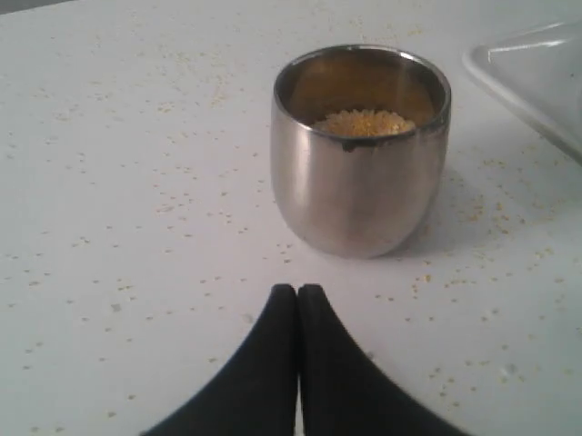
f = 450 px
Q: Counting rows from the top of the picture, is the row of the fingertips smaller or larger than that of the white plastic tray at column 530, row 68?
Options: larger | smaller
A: larger
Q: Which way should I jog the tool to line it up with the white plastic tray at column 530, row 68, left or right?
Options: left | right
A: right
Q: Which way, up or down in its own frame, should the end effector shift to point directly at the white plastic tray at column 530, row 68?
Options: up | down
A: up
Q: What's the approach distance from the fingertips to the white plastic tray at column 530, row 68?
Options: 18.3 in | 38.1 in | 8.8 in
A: 8.8 in
